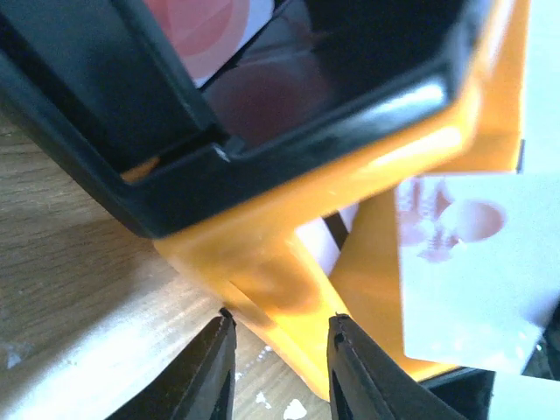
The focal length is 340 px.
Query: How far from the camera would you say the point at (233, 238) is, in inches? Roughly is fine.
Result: 3 in.
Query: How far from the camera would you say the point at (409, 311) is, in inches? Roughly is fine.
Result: 4 in.
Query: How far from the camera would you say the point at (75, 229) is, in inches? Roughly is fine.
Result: 3 in.
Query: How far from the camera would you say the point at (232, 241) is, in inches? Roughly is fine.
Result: 3 in.
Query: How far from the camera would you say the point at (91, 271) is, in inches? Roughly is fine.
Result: 4 in.
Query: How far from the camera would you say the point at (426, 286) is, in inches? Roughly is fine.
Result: 4 in.
